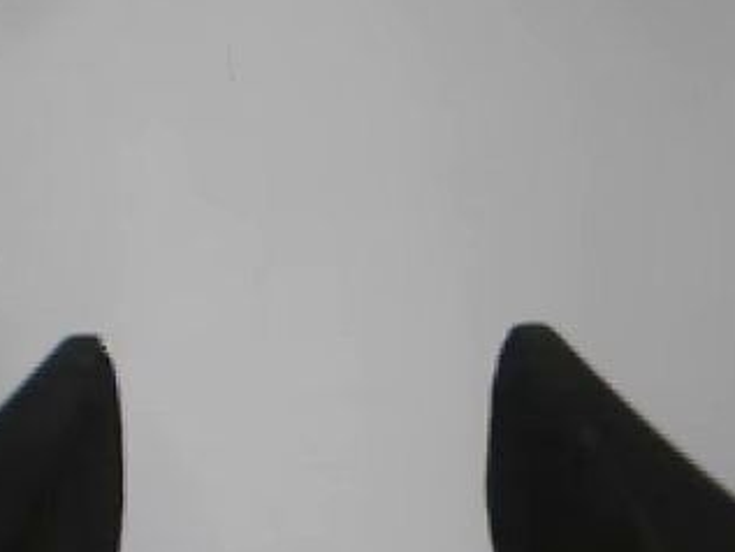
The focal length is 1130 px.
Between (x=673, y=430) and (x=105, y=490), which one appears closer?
(x=105, y=490)

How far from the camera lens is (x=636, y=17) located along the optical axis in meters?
0.447

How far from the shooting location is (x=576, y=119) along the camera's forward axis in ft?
1.375

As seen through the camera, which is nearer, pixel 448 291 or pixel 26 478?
pixel 26 478

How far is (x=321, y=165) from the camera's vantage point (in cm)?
40.4

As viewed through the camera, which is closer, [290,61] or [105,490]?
[105,490]

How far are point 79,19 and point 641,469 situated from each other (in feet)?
1.272

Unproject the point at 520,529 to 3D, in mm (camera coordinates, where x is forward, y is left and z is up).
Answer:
(112, -15, -24)

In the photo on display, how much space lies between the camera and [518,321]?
1.229 ft

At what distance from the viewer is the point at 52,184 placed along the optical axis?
1.297ft

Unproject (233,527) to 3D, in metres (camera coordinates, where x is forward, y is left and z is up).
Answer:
(0.335, 0.039, -0.073)

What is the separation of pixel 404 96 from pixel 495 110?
1.33 inches

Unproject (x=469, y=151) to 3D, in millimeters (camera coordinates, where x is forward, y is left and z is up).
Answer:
(410, -37, 45)

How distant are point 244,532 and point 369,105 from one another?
16.5 cm

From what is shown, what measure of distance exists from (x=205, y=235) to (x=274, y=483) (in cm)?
9.2

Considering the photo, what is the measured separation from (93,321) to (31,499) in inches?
11.33

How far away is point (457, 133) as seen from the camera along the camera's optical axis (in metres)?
0.414

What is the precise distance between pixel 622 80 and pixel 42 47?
0.726 feet

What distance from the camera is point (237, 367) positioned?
0.362 m

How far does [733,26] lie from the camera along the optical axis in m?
0.446

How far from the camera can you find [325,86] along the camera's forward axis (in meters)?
0.423
